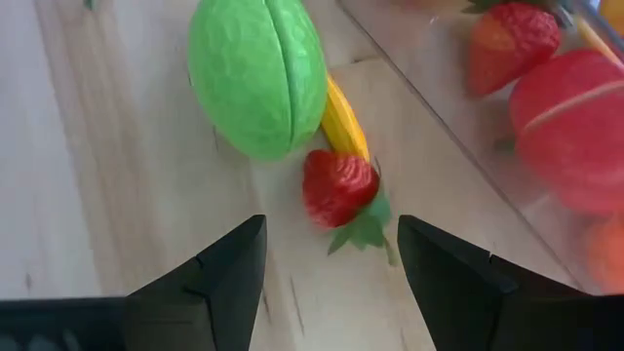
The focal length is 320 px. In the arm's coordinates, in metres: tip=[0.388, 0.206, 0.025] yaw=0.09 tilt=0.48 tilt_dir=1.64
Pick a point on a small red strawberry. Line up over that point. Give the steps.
Small red strawberry: pixel (339, 187)
Where the gripper would land: (339, 227)
Error right in the image ≈ -0.001 m
Error up in the image ≈ 0.014 m
Image right, in the arm's axes = (cos(yaw), sin(yaw)) = (cos(0.09), sin(0.09)) = (0.996, 0.090)
Image up, in the arm's axes = (-sin(yaw), cos(yaw)) = (-0.090, 0.996)
Move = error right · image right + error up · image up = -0.001 · (0.996, 0.090) + 0.014 · (-0.090, 0.996) = (-0.002, 0.014) m
Target = tip + move = (0.388, 0.206) + (-0.002, 0.014) = (0.386, 0.220) m
Length of the move = √((-0.002)² + 0.014²) = 0.014 m
Lined up to begin with (within 0.02 m)? 0.014 < 0.02, so yes
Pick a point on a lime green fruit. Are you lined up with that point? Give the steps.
Lime green fruit: pixel (259, 75)
Where the gripper would land: (339, 227)
Error right in the image ≈ -0.027 m
Error up in the image ≈ 0.049 m
Image right, in the arm's axes = (cos(yaw), sin(yaw)) = (cos(0.09), sin(0.09)) = (0.996, 0.090)
Image up, in the arm's axes = (-sin(yaw), cos(yaw)) = (-0.090, 0.996)
Move = error right · image right + error up · image up = -0.027 · (0.996, 0.090) + 0.049 · (-0.090, 0.996) = (-0.031, 0.046) m
Target = tip + move = (0.388, 0.206) + (-0.031, 0.046) = (0.357, 0.252) m
Length of the move = √((-0.031)² + 0.046²) = 0.055 m
Lined up (within 0.02 m)? 0.055 ≥ 0.02, so no
